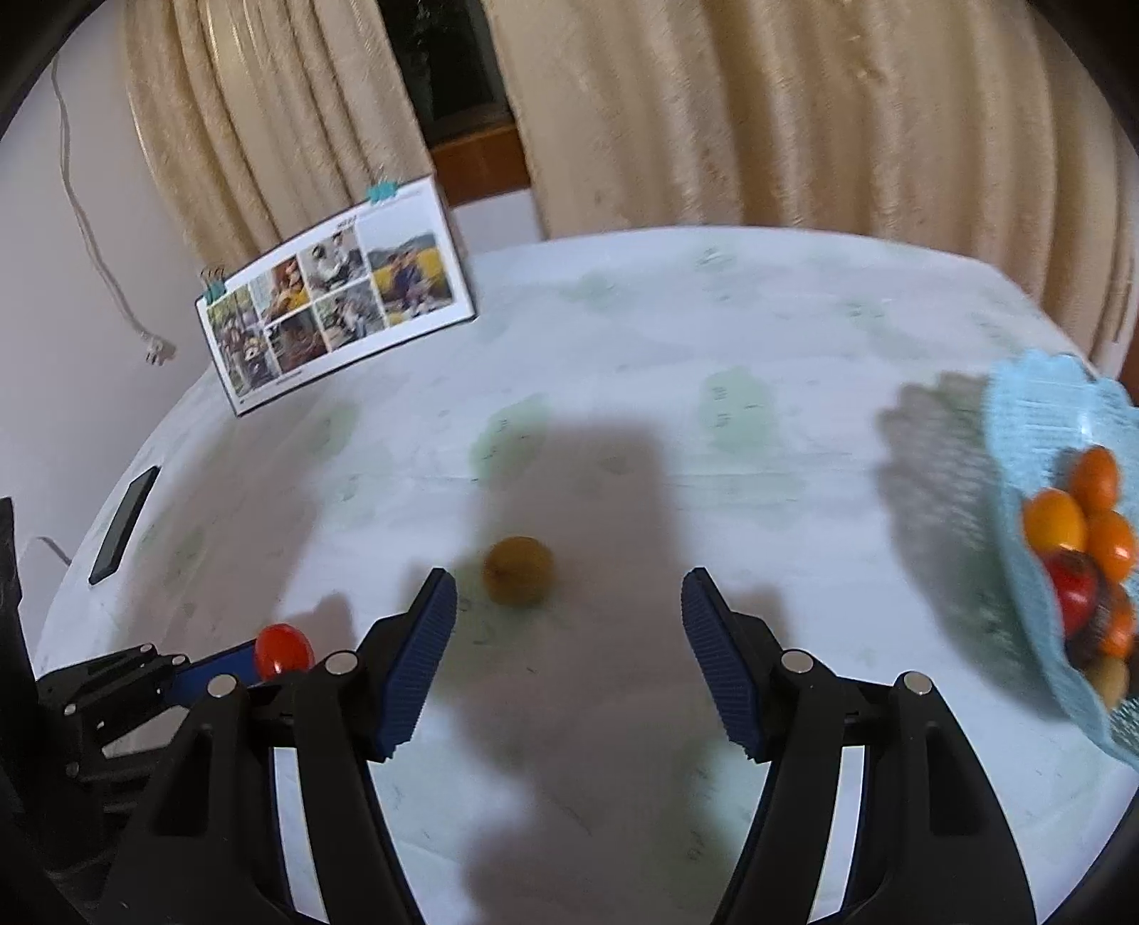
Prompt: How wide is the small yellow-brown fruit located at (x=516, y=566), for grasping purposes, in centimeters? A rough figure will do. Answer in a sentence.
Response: My estimate is 3 centimetres.

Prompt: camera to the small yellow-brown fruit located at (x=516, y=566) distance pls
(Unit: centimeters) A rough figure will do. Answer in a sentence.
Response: I'd say 16 centimetres.

